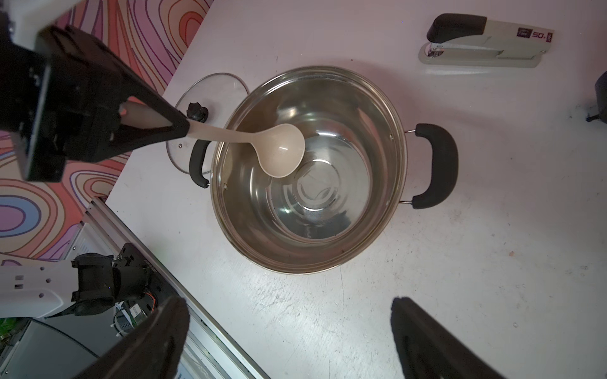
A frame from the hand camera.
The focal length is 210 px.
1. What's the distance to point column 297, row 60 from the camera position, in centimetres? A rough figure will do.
Approximately 46 cm.
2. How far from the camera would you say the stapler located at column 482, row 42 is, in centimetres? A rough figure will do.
Its depth is about 30 cm.
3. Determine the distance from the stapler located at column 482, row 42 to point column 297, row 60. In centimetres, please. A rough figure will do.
31 cm or so.
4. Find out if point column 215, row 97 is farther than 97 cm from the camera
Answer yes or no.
no
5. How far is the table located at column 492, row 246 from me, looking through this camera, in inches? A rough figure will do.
About 11 in from the camera.
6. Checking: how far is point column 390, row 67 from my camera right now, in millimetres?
384 mm or so.
